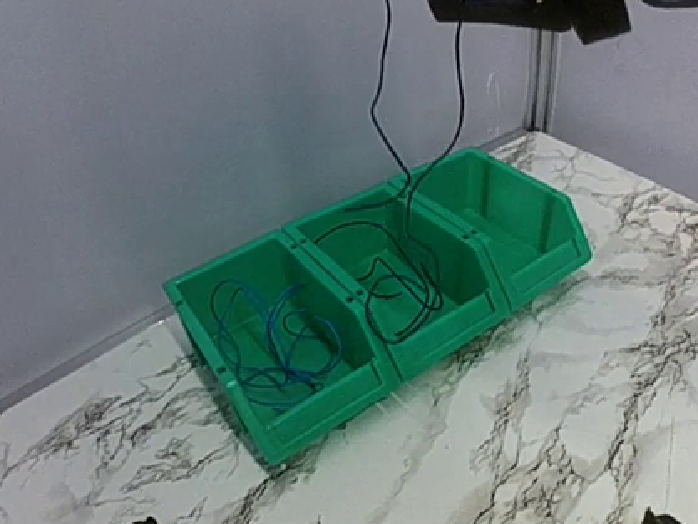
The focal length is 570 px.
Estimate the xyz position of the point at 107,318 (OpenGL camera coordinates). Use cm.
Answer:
(-25.1, -5.8, -55.2)

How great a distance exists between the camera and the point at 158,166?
0.515 metres

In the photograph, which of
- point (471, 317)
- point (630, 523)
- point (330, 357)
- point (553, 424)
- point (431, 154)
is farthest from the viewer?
point (431, 154)

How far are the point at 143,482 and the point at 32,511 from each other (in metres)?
0.105

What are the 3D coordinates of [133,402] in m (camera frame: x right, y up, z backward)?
(-0.196, -0.125, -0.475)

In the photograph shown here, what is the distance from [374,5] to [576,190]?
1.096 feet

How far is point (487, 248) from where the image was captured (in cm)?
47.2

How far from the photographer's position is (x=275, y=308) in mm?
540

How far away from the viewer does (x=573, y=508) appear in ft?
1.160

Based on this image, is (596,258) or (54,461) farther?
(596,258)

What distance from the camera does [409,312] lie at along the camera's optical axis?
0.526 m

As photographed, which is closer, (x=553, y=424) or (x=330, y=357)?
(x=553, y=424)

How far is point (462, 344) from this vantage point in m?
0.455

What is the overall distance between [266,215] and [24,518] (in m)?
0.397

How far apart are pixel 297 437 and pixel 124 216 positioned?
0.273m

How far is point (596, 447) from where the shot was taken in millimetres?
390

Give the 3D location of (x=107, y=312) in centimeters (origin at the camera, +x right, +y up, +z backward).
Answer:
(-25.0, -5.1, -54.9)

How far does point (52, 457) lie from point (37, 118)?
29.0 cm

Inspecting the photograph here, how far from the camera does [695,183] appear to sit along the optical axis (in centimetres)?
66.0

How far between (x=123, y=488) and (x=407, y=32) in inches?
21.80

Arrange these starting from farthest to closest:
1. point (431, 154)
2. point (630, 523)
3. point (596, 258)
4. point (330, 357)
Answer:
point (431, 154)
point (596, 258)
point (330, 357)
point (630, 523)

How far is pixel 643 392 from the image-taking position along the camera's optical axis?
1.381ft

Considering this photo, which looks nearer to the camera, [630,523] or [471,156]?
[630,523]
